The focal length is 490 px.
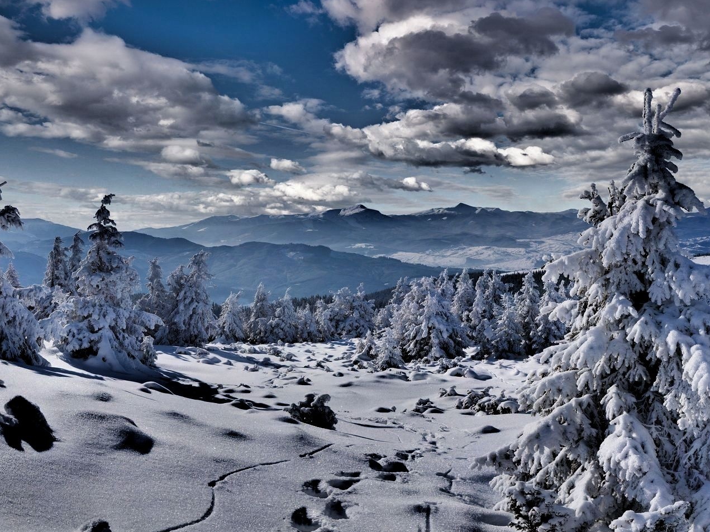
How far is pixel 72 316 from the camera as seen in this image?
2527cm

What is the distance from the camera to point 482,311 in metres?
60.6

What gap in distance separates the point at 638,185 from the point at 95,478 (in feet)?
33.8

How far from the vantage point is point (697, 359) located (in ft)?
23.8

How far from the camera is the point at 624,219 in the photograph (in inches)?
332

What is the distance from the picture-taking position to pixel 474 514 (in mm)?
9151

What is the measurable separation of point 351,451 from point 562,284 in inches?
273

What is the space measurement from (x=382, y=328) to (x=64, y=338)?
164 feet

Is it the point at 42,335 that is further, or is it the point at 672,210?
the point at 42,335

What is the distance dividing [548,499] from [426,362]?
4062cm

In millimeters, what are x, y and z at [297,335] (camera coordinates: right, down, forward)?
(-8857, 10950, 76895)

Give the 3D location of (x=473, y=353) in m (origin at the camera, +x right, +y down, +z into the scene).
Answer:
(12.85, 9.48, 52.59)

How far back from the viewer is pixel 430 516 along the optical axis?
8746mm

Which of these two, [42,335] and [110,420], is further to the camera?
[42,335]

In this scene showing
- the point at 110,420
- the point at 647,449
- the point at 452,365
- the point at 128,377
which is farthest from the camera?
the point at 452,365

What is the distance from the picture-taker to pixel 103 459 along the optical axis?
868 cm

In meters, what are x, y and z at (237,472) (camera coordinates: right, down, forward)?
(-2.30, 4.08, 9.71)

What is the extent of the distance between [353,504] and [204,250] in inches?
1771

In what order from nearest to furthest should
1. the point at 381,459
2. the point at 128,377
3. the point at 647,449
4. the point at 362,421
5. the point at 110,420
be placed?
the point at 647,449 → the point at 110,420 → the point at 381,459 → the point at 362,421 → the point at 128,377

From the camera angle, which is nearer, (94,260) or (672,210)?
(672,210)

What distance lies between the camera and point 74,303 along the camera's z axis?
25011 mm

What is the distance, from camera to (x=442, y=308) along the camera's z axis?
50.9 meters

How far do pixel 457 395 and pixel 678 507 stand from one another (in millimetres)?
19252
